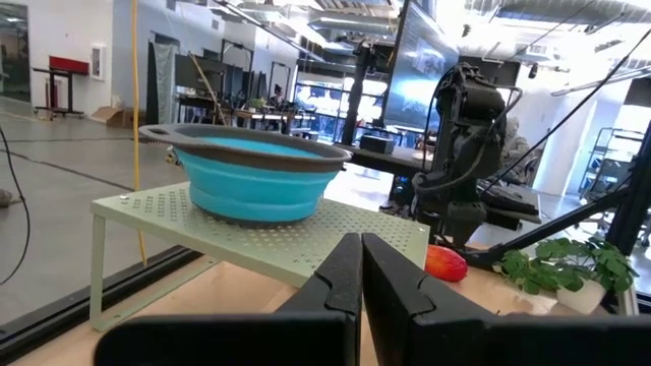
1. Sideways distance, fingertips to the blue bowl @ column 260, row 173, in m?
0.069 metres to the left
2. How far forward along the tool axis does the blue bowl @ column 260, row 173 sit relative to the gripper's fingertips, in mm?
177 millimetres
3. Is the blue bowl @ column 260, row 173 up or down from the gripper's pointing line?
down
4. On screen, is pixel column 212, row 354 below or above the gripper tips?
below
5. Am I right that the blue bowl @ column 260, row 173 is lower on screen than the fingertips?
no
